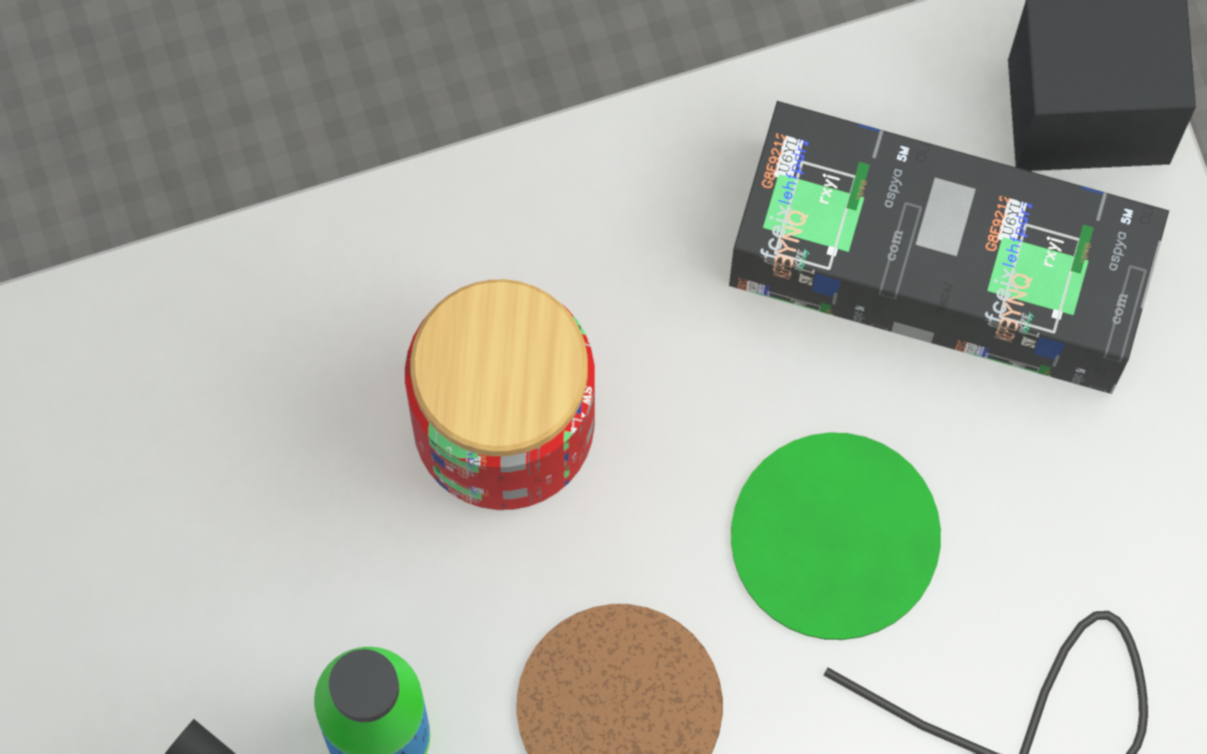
**Question:** How far into the scene is the jar at [501, 394], counting from the camera? A rough figure will do.
**Answer:** 2.1 metres

**Question:** What distance is the bottle at [372, 704] from the camera at? A rough figure will do.
**Answer:** 2.0 metres

**Question:** How far does the camera sit from the surface at [889, 135]? A rough figure will do.
**Answer:** 2.1 metres

**Question:** What is the distance between the camera and the coaster at [835, 535]? A rough figure will do.
**Answer:** 2.2 metres

**Question:** What is the depth value of the surface at [853, 257]? A rough figure will do.
**Answer:** 2.1 metres

**Question:** distance camera the surface at [535, 385]
A rough figure will do.
**Answer:** 2.1 metres

**Question:** How far from the camera would you say the box at [947, 247] is? A rough figure will do.
**Answer:** 2.1 metres

**Question:** From the camera, how far is the surface at [856, 363]? A rough figure will do.
**Answer:** 2.2 metres

